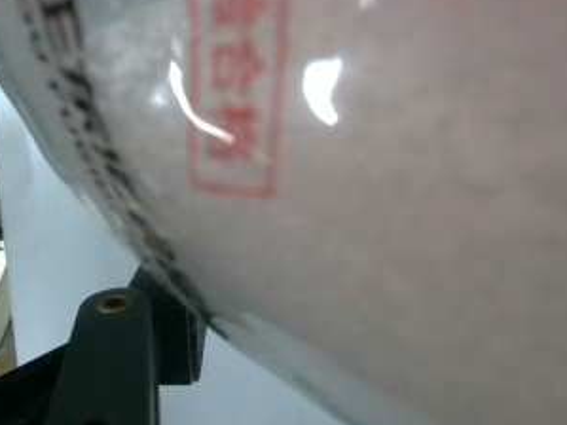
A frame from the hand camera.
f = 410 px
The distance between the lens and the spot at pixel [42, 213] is 22 centimetres.
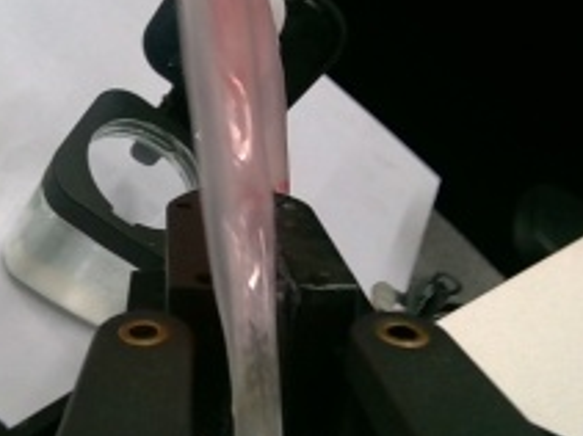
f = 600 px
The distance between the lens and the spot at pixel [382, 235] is 48 centimetres.
